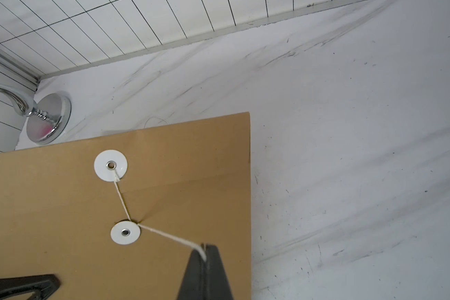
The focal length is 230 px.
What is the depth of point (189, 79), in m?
0.556
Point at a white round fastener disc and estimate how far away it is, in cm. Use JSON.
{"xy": [110, 160], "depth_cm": 17.6}
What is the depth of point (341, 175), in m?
0.365
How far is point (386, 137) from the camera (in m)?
0.364
